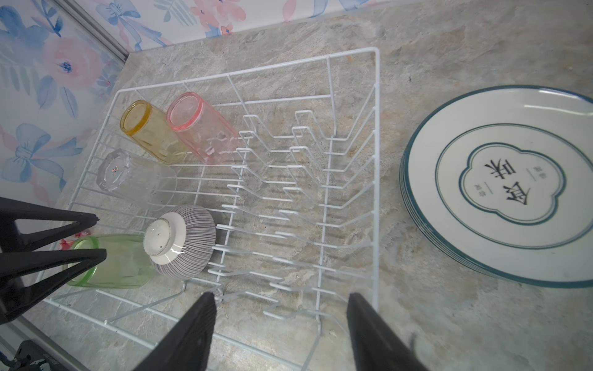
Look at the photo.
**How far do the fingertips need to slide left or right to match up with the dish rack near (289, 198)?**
1.7 cm right

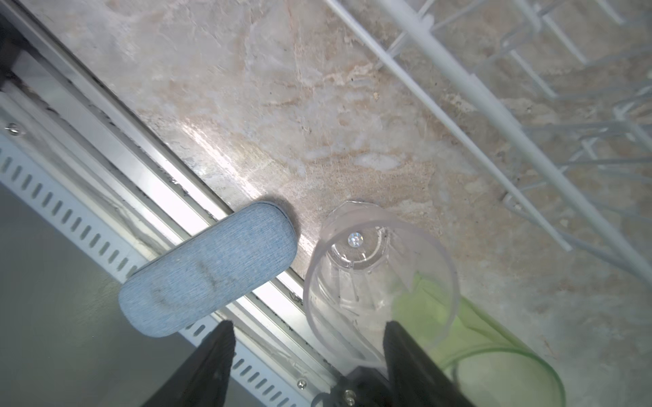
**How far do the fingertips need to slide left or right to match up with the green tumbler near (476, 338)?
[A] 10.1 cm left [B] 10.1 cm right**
B

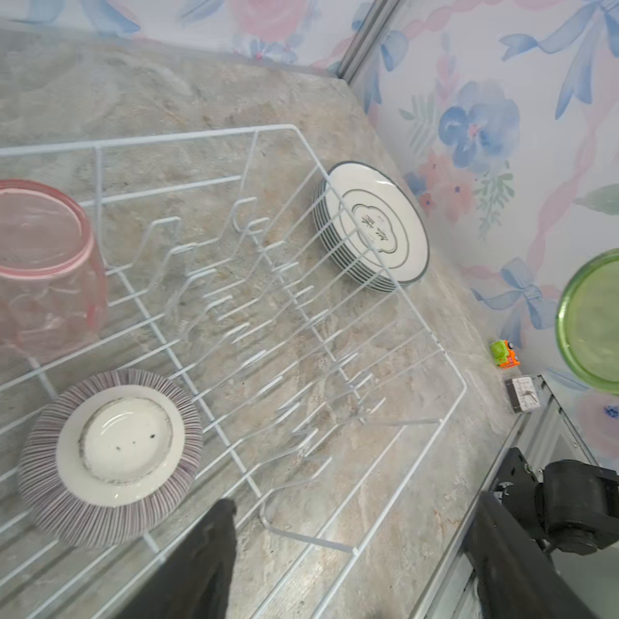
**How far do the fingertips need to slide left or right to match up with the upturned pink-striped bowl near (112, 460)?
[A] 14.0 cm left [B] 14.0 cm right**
A

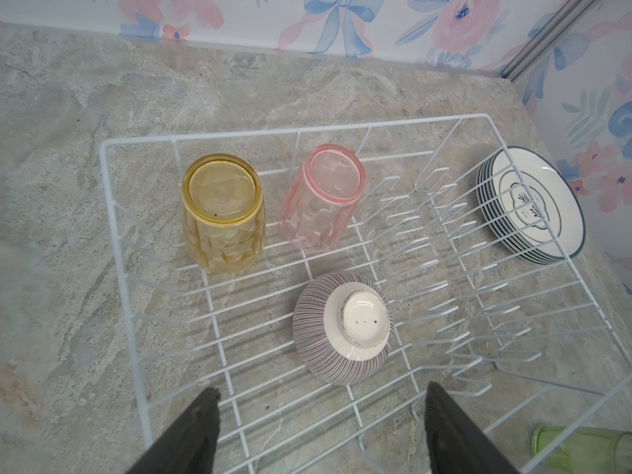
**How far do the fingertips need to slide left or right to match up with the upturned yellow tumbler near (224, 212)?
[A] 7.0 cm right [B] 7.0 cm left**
B

